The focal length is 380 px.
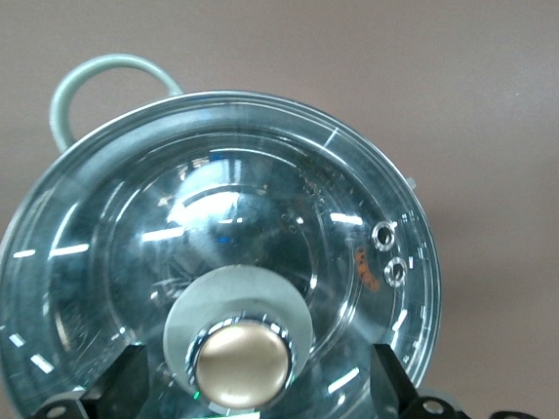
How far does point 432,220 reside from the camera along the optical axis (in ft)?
1.191

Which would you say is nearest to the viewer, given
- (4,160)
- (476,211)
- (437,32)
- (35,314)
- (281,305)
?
(281,305)

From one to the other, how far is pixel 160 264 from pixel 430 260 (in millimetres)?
150

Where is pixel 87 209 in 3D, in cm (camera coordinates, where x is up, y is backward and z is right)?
(0.0, -20.3, -10.3)

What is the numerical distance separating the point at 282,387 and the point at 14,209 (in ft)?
0.918

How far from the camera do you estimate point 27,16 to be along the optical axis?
29.7 centimetres

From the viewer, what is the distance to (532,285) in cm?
38.7

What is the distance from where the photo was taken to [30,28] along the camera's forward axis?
0.979 ft

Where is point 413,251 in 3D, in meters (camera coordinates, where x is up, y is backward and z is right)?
(-0.023, -0.205, 0.073)

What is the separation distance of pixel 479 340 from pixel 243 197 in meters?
0.317

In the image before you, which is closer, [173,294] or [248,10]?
[173,294]

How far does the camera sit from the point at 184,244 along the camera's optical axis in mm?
212

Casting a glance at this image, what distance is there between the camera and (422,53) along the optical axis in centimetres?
34.6

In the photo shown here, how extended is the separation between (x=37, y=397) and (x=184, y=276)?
0.099 meters

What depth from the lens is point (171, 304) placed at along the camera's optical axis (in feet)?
0.704

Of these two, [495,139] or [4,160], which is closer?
[4,160]

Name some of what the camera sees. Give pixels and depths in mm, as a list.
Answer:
- coppery knob (243, 365): 148 mm

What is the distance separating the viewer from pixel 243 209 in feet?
0.696
